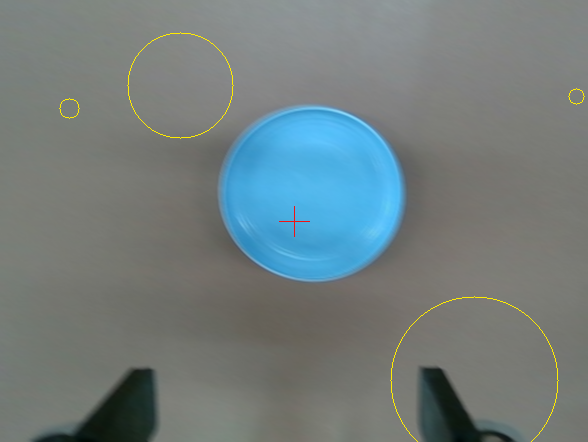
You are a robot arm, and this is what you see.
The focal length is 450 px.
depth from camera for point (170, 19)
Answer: 45.3 centimetres
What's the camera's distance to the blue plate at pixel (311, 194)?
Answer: 50.4 centimetres
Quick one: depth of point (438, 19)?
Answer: 44.2 centimetres
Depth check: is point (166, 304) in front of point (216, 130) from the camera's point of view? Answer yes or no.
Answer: No
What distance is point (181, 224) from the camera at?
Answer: 52.8 centimetres
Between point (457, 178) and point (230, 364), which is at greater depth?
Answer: Point (230, 364)
